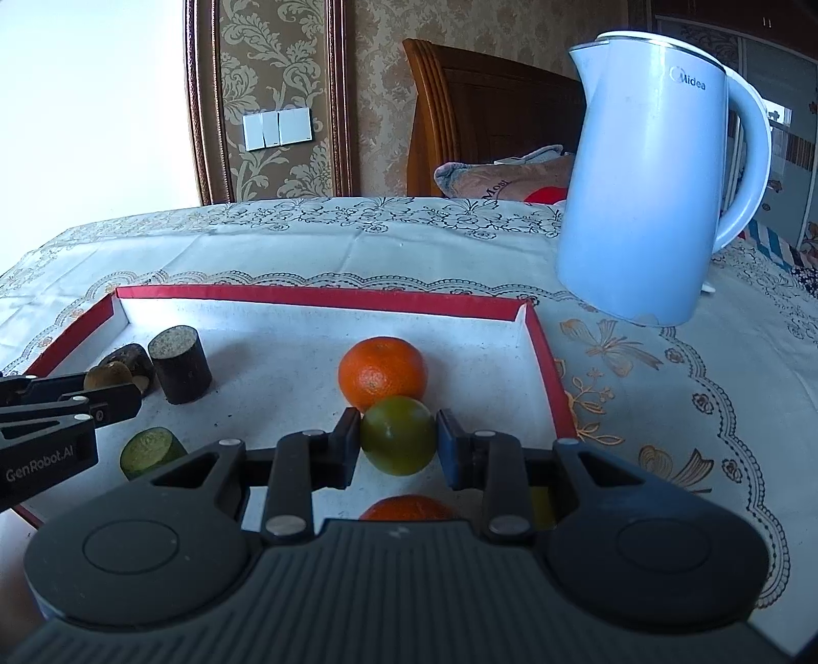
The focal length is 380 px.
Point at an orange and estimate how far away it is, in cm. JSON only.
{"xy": [379, 367], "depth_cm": 17.4}
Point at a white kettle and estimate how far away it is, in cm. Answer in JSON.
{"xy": [643, 229], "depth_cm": 24.0}
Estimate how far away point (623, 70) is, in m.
0.199
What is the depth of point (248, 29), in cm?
63.6
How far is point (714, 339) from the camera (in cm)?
24.1
